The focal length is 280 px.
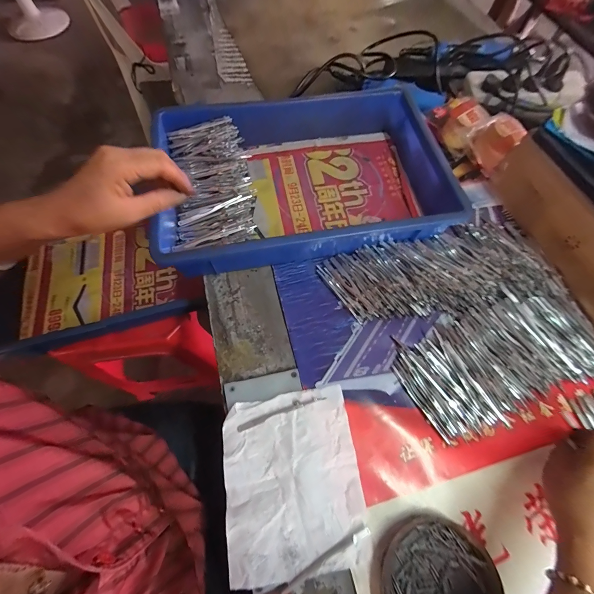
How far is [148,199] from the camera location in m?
0.284

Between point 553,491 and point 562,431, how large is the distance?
4.06 inches

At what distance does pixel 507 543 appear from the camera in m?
0.306

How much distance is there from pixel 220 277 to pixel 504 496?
447mm

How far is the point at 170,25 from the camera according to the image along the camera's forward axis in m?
0.698

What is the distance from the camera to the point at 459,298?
0.405 metres

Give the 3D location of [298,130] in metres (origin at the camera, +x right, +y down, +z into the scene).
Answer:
(0.003, -0.308, 0.519)

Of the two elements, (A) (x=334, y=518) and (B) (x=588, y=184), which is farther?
(B) (x=588, y=184)

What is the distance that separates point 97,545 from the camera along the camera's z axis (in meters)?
0.204

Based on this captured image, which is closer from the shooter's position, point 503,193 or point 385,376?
point 385,376

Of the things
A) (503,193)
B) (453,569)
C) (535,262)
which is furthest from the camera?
(503,193)

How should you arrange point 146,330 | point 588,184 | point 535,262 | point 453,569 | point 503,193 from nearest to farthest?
point 453,569
point 588,184
point 535,262
point 503,193
point 146,330

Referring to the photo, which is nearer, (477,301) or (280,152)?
(477,301)

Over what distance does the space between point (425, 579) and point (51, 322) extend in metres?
0.725

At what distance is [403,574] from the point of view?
0.283m

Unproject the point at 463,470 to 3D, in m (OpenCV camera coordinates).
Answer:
(0.195, 0.202, 0.329)

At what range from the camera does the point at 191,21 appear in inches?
28.28

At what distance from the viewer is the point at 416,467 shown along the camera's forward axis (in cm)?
32.9

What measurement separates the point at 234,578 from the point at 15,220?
1.303 ft

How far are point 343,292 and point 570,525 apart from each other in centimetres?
31.7

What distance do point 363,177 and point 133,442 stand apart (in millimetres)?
541

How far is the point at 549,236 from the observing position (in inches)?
16.59

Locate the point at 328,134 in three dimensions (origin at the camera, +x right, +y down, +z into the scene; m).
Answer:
(0.060, -0.311, 0.539)
